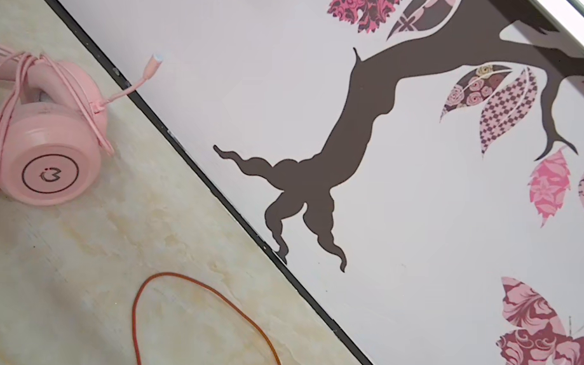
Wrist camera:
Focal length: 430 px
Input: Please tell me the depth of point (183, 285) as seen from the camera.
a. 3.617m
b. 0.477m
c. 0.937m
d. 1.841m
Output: b.
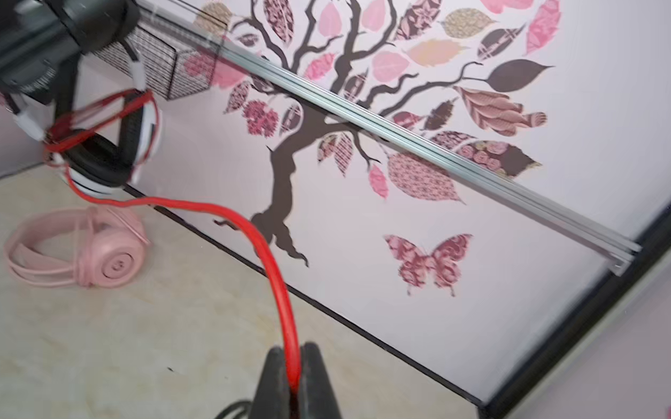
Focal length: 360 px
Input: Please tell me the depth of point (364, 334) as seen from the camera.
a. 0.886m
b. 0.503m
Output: a.
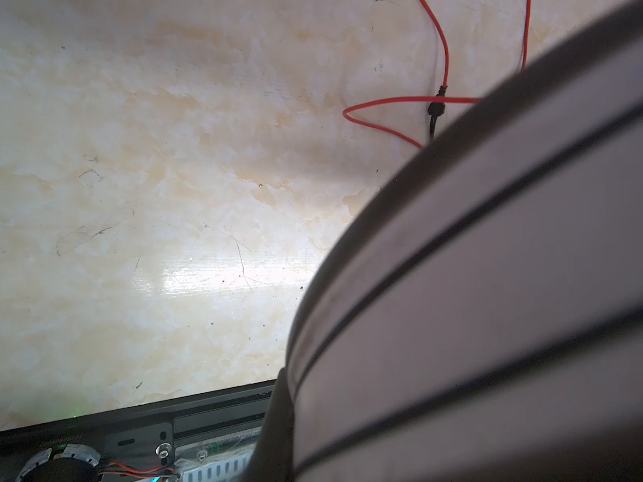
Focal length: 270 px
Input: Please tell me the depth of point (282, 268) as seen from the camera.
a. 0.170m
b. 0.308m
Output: b.
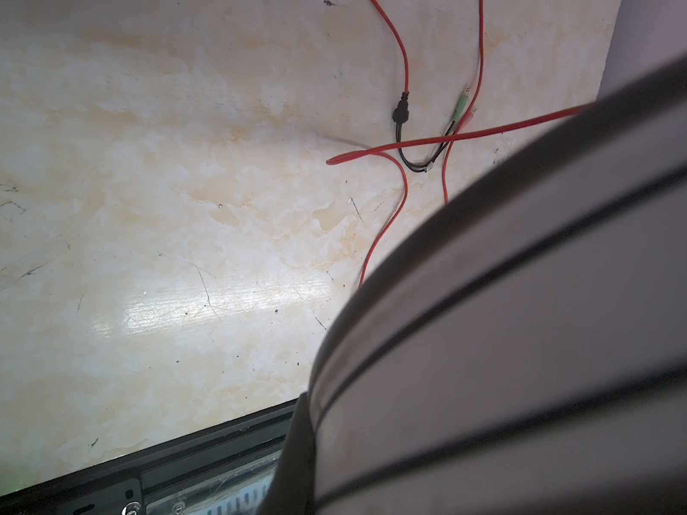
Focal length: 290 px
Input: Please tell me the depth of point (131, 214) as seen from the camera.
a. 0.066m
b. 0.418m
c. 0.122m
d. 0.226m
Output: d.
